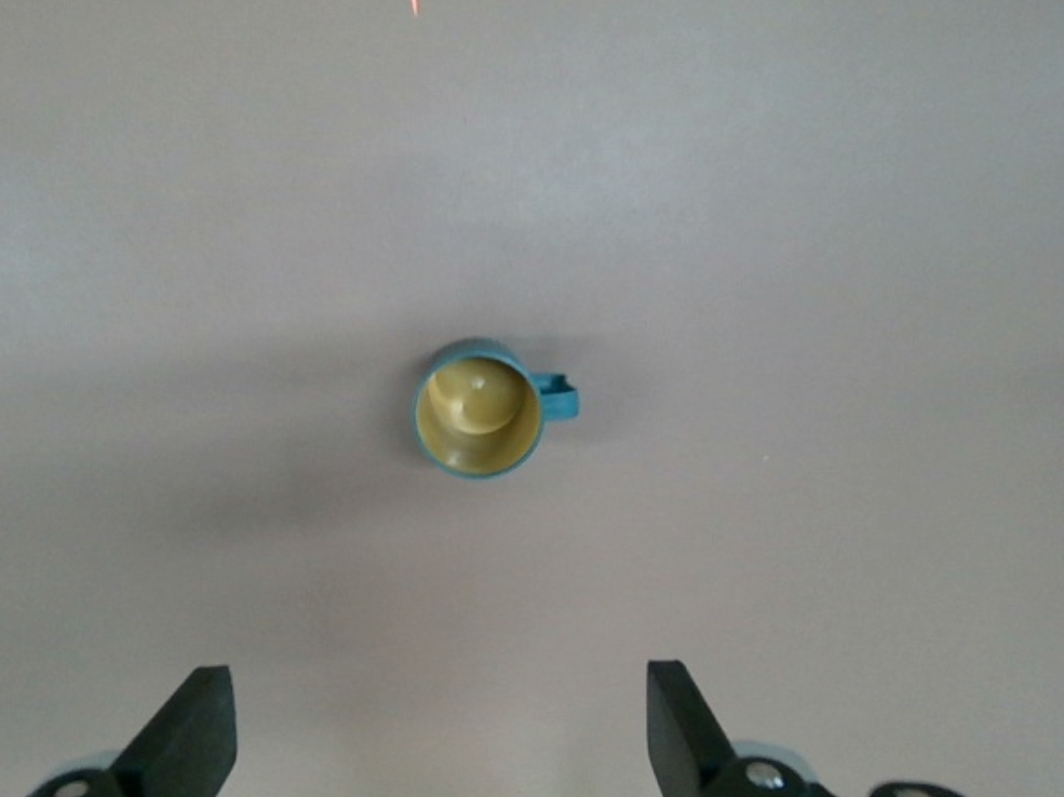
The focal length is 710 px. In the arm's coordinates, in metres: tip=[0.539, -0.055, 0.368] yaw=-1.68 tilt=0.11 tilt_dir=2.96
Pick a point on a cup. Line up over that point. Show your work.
Cup: pixel (480, 409)
Going straight down, the gripper lands at: (471, 393)
Offset right in the image ≈ 0.006 m
Offset up in the image ≈ -0.011 m
Image right, in the arm's axes = (cos(yaw), sin(yaw)) = (cos(-1.68), sin(-1.68)) = (-0.109, -0.994)
Image up, in the arm's axes = (-sin(yaw), cos(yaw)) = (0.994, -0.109)
Move = offset right × image right + offset up × image up = 0.006 × (-0.109, -0.994) + (-0.011) × (0.994, -0.109) = (-0.012, -0.005) m
Goal = tip + move = (0.539, -0.055) + (-0.012, -0.005) = (0.527, -0.060) m
Distance to move = √((-0.012)² + (-0.005)²) = 0.013 m
Lined up before moving (within 0.02 m)? 0.013 < 0.02, so yes
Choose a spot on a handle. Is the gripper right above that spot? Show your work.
Handle: pixel (558, 394)
Going straight down, the gripper lands at: (471, 393)
Offset right in the image ≈ 0.057 m
Offset up in the image ≈ 0.009 m
Image right, in the arm's axes = (cos(yaw), sin(yaw)) = (cos(-1.68), sin(-1.68)) = (-0.109, -0.994)
Image up, in the arm's axes = (-sin(yaw), cos(yaw)) = (0.994, -0.109)
Move = offset right × image right + offset up × image up = 0.057 × (-0.109, -0.994) + 0.009 × (0.994, -0.109) = (0.003, -0.058) m
Goal = tip + move = (0.539, -0.055) + (0.003, -0.058) = (0.542, -0.113) m
Distance to move = √(0.003² + (-0.058)²) = 0.058 m
Lined up (within 0.02 m)? 0.058 ≥ 0.02, so no
